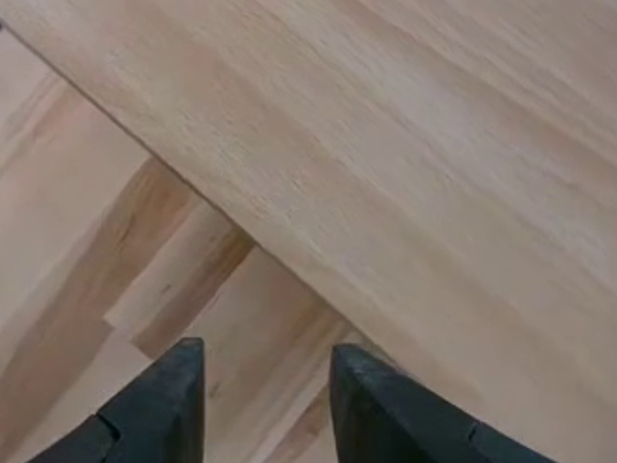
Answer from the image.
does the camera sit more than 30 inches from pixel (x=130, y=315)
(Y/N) N.
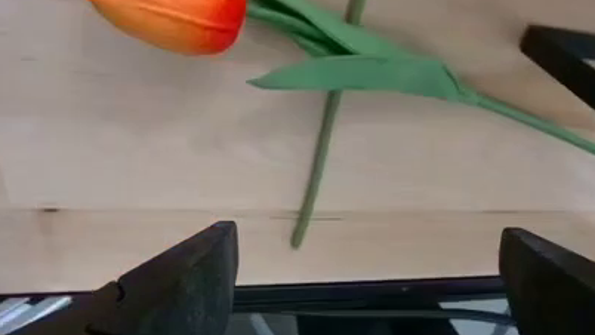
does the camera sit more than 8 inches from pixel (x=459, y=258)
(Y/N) Y.
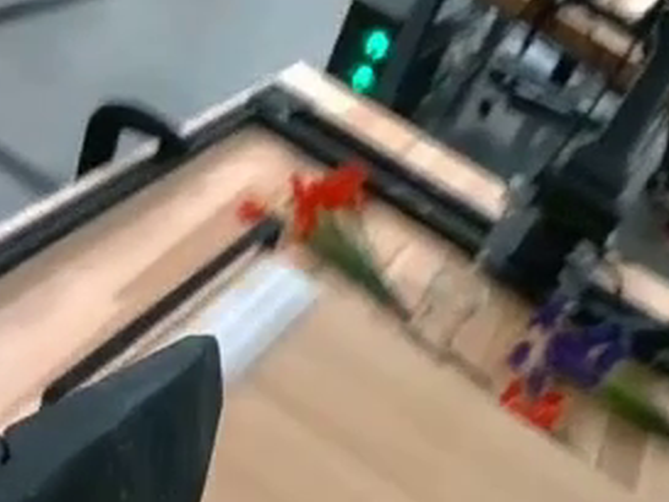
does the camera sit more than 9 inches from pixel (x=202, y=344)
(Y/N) N.
